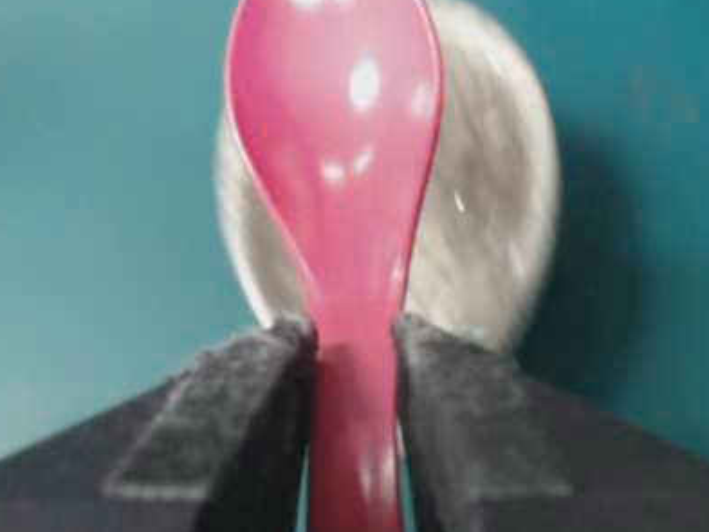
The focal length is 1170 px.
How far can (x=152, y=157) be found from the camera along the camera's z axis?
0.27 meters

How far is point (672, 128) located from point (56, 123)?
13.9 centimetres

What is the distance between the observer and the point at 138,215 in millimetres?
260

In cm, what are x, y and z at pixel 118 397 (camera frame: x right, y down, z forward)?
(-4.8, 2.7, 23.9)

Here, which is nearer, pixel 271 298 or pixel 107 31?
pixel 271 298

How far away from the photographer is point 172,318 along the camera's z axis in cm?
24.6

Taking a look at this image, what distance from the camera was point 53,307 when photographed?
25.3 centimetres

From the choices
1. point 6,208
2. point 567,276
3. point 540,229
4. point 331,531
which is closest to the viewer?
point 331,531

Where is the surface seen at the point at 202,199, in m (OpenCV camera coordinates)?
(-0.033, -0.015, 0.259)

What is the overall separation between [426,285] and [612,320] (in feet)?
0.12

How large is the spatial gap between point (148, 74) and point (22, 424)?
0.09 m

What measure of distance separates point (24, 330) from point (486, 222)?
0.10 meters

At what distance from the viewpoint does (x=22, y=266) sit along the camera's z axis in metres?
0.26

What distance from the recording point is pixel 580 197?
0.24 m

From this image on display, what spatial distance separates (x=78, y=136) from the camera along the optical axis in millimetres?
274

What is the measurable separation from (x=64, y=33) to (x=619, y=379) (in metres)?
0.16

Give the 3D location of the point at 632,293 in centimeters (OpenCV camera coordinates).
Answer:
(5.4, 0.5, 22.8)

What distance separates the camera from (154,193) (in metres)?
0.26

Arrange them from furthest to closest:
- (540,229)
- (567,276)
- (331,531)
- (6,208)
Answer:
(6,208)
(567,276)
(540,229)
(331,531)

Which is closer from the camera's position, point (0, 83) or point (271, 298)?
point (271, 298)

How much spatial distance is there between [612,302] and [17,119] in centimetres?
14.6

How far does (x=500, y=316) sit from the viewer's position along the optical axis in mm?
207
